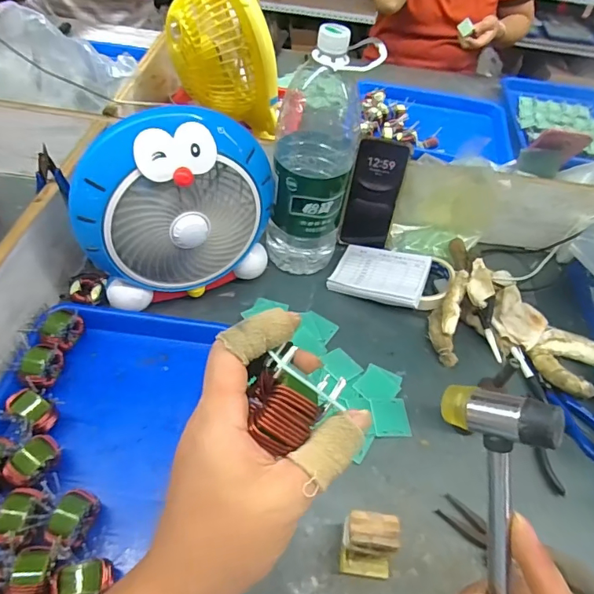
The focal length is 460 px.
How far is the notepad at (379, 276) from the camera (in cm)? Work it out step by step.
Edge pixels: (332, 272), (424, 286)
Real size ≈ 13.8 cm
Size in pixels = √((424 - 332)² + (286 - 272)²) = 93 px
Depth = focal length × real size / size in pixels = 460 × 13.8 / 93 = 68.3 cm
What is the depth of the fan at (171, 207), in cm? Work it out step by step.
Edge pixels: (68, 205), (272, 205)
Real size ≈ 24.9 cm
Size in pixels = 272 - 68 = 204 px
Depth = focal length × real size / size in pixels = 460 × 24.9 / 204 = 56.1 cm
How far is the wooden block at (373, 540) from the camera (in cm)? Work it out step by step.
Edge pixels: (369, 511), (369, 577)
Real size ≈ 6.4 cm
Size in pixels = 577 - 511 = 66 px
Depth = focal length × real size / size in pixels = 460 × 6.4 / 66 = 44.6 cm
